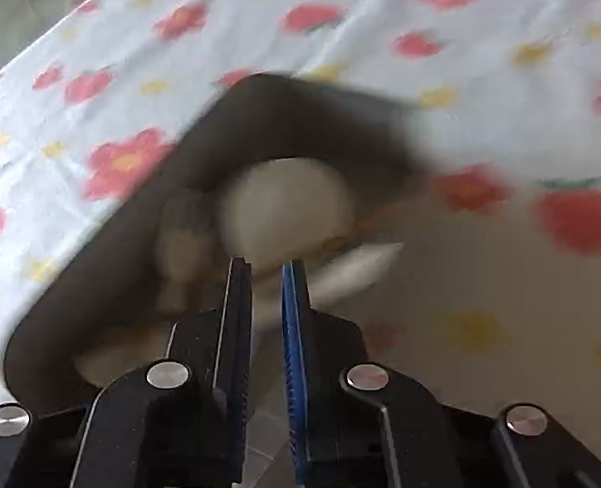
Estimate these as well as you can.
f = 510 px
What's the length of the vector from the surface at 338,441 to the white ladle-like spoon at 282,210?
17.6 centimetres
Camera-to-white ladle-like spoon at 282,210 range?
24.6 centimetres
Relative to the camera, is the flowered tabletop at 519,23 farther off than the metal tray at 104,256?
yes
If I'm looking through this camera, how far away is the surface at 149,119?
35.1 centimetres
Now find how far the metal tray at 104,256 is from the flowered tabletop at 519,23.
33.5 centimetres
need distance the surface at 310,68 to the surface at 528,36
16.9 centimetres
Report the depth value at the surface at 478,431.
7.9 centimetres
